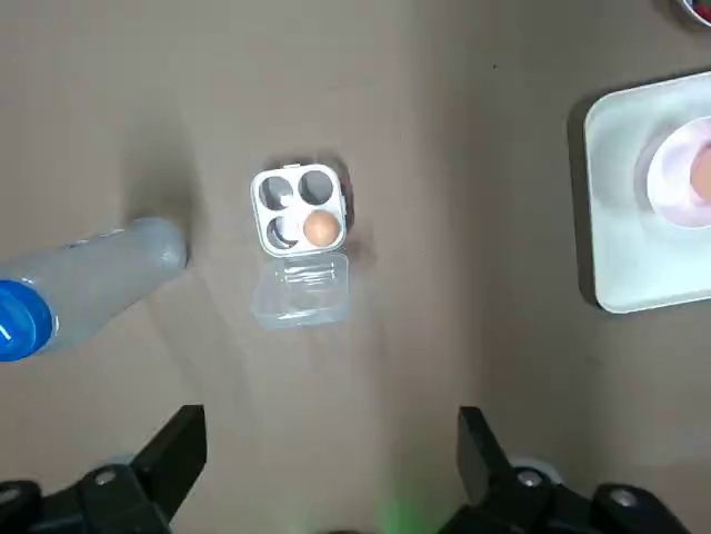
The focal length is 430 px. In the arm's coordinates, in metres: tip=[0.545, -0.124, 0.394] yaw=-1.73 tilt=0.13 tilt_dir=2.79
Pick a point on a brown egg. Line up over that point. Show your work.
Brown egg: pixel (322, 227)
Where the gripper would land: (363, 234)
Gap right in the picture ≈ -0.044 m
Gap up in the picture ≈ 0.017 m
Picture right, in the arm's axes = (cos(yaw), sin(yaw)) = (cos(-1.73), sin(-1.73)) = (-0.159, -0.987)
Picture up, in the arm's axes = (-sin(yaw), cos(yaw)) = (0.987, -0.159)
Move = gap right * picture right + gap up * picture up = -0.044 * (-0.159, -0.987) + 0.017 * (0.987, -0.159) = (0.024, 0.041) m
Goal = tip + move = (0.545, -0.124) + (0.024, 0.041) = (0.569, -0.083) m
Length of the move = sqrt(0.024^2 + 0.041^2) = 0.048 m
Lined up before moving (within 0.02 m)? 0.048 >= 0.02, so no
